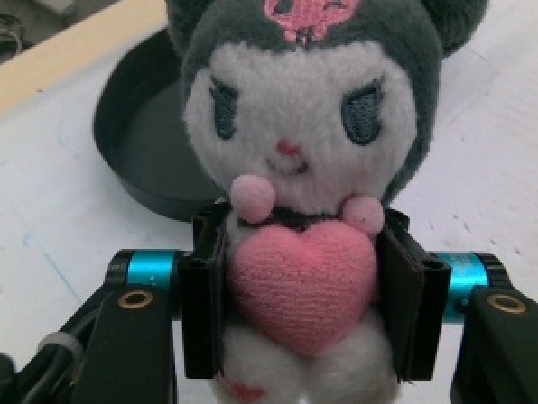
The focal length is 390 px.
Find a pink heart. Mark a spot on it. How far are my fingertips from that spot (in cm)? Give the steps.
Where the fingertips would meet: at (291, 242), depth ≈ 11.4 cm
Pink heart: at (302, 275), depth ≈ 6.7 cm
Forward = object depth - fingertip depth = 6.7 - 11.4 = -4.7 cm
Right of the fingertips ≈ -0.2 cm
Down from the fingertips ≈ 0.2 cm
Total distance = √(forward² + right² + down²) = √((-4.7)² + (-0.2)² + 0.2²) = 4.7 cm
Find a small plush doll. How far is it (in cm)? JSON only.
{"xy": [309, 73], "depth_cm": 6.1}
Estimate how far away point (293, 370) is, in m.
0.072
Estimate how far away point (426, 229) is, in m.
0.238
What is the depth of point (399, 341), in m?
0.075
